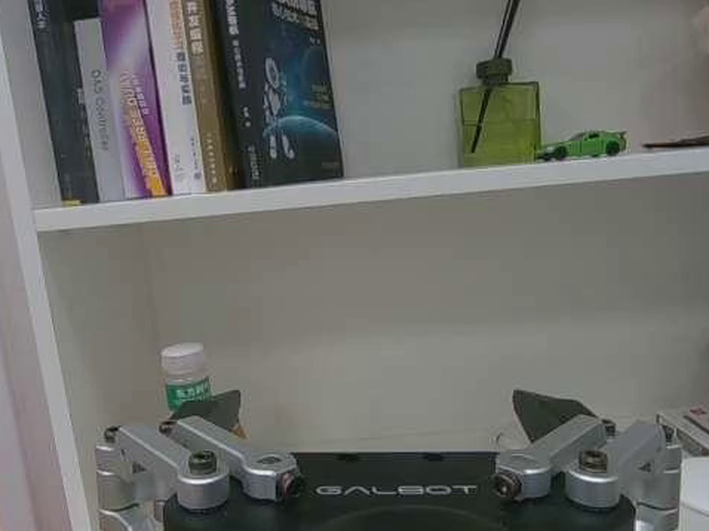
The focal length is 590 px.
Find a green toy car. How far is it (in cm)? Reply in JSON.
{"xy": [583, 143], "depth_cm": 49.5}
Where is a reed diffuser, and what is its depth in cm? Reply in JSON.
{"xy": [497, 119], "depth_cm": 66.3}
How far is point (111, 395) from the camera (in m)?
0.602
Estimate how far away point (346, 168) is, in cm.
68.4
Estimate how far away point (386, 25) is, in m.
0.679
